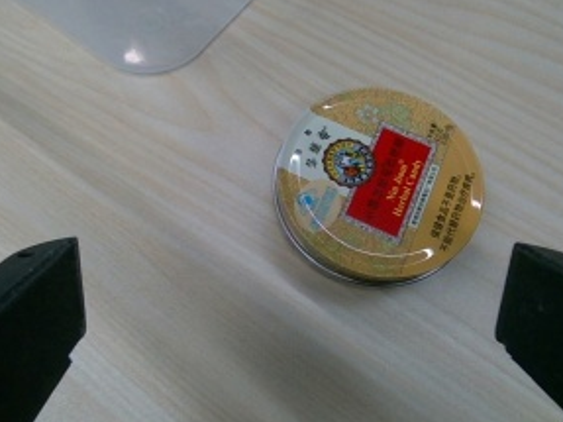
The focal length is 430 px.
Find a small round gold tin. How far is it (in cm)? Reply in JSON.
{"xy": [375, 185], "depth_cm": 14.2}
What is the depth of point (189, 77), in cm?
18.2
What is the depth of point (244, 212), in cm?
16.3
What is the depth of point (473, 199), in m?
0.141
